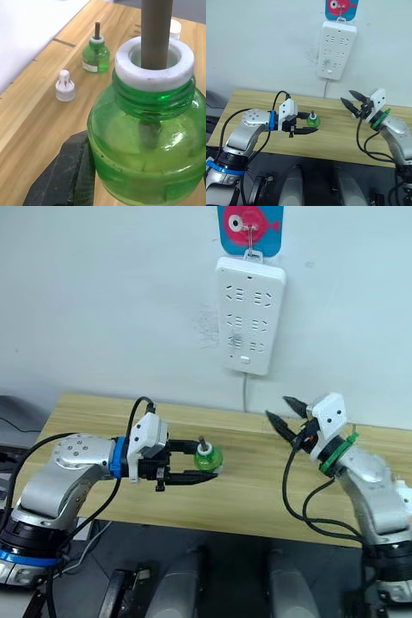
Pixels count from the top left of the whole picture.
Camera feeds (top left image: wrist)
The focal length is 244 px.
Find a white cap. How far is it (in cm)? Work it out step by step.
Pixel: (64, 85)
Edges: (65, 70), (65, 101)
Span in the image = 101 - 70 = 31 px
Actual span ≈ 4.3 cm
Distance from the camera = focal length · actual span / span in the image = 244 · 4.3 / 31 = 33.8 cm
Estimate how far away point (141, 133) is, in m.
0.070
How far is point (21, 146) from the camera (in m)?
0.275
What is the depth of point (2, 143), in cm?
27.5
